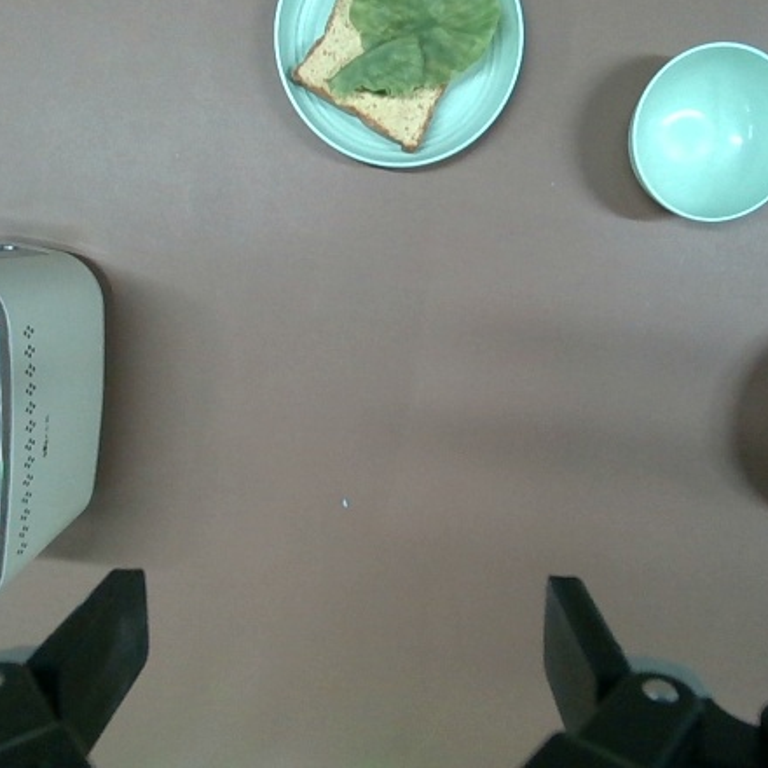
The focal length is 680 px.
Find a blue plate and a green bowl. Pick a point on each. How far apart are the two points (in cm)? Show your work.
Blue plate: pixel (475, 100), depth ~ 55.8 cm
Green bowl: pixel (716, 135), depth ~ 56.0 cm
Gap in the image plane ~ 20.3 cm
Depth gap = 56.0 - 55.8 = 0.2 cm
Straight-line distance = sqrt(gap in the image plane**2 + depth gap**2) = sqrt(20.3**2 + 0.2**2) = 20.3 cm
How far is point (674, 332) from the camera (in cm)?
60.2
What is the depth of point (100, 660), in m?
0.13
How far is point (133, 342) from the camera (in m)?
0.60
